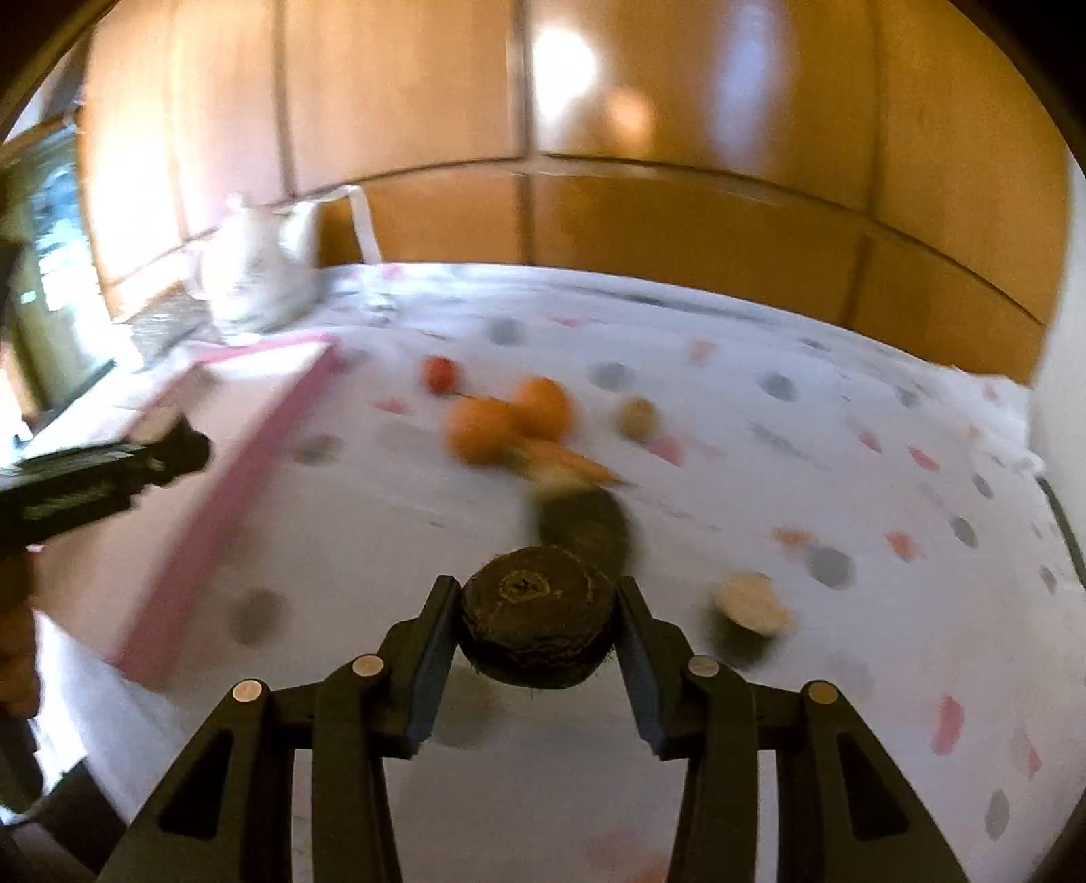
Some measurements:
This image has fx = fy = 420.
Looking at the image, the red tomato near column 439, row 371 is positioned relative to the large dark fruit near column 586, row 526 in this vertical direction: up.
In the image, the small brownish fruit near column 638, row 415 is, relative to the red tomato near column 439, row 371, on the right.
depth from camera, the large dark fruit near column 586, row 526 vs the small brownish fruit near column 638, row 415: closer
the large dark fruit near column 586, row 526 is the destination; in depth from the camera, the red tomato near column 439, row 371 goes closer
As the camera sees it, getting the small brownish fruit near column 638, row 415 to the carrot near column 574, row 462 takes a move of 41 mm to the left, 29 mm down and 24 mm back.
